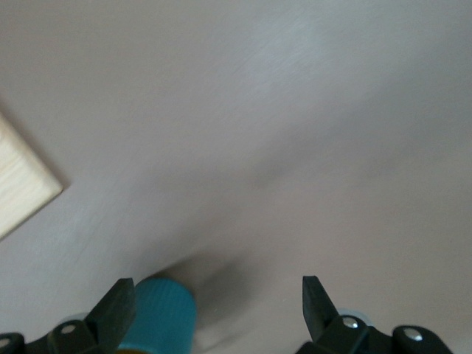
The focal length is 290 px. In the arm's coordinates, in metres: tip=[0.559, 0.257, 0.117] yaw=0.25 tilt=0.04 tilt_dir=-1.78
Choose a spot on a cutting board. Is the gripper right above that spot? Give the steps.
Cutting board: at (28, 186)
Where the gripper would land: (227, 220)
Offset right in the image ≈ -0.183 m
Offset up in the image ≈ 0.039 m
Image right, in the arm's axes = (cos(yaw), sin(yaw)) = (cos(0.25), sin(0.25)) = (0.969, 0.247)
Image up, in the arm's axes = (-sin(yaw), cos(yaw)) = (-0.247, 0.969)
Move = offset right × image right + offset up × image up = -0.183 × (0.969, 0.247) + 0.039 × (-0.247, 0.969) = (-0.187, -0.007) m
Goal = tip + move = (0.559, 0.257) + (-0.187, -0.007) = (0.372, 0.250) m
Distance to move = √((-0.187)² + (-0.007)²) = 0.187 m
Lined up (within 0.02 m)? 0.187 ≥ 0.02, so no
